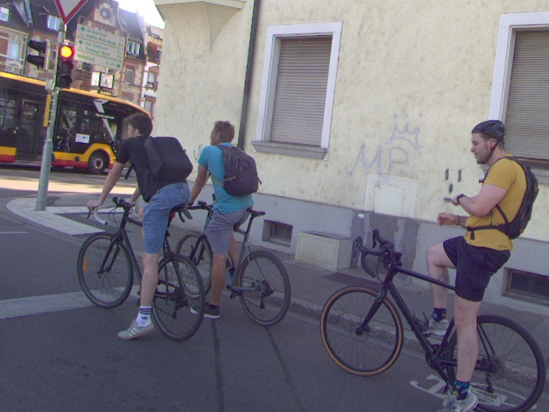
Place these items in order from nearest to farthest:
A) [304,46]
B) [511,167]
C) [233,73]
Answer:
1. [511,167]
2. [304,46]
3. [233,73]

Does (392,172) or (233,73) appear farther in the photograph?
(233,73)

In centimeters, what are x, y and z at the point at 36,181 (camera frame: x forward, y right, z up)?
(1738, -716, 75)

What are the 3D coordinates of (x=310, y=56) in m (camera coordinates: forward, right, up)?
(8.53, 0.60, 2.37)

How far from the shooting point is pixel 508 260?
334 cm

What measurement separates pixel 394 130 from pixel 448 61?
1.18 meters

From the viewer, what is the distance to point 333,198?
8.03 metres

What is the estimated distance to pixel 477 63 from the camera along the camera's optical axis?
21.4 feet

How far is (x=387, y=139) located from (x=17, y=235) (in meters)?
5.66

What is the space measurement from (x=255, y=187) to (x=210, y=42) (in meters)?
5.47

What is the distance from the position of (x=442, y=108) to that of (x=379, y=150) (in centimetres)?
111

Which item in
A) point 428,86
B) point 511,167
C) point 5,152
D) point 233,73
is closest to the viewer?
point 511,167

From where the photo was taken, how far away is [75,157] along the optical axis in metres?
22.0

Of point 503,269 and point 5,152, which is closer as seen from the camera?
point 503,269

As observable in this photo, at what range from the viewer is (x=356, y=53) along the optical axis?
7.75 m

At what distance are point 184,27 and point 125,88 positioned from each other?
60.8m

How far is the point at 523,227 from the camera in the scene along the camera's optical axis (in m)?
3.27

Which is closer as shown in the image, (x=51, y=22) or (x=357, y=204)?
(x=357, y=204)

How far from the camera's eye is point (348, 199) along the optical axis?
7851 millimetres

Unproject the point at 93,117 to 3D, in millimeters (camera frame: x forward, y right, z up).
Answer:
(22431, -7200, 3453)

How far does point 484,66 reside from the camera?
645 cm

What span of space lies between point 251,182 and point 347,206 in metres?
3.08

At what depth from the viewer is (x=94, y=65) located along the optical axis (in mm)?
11235
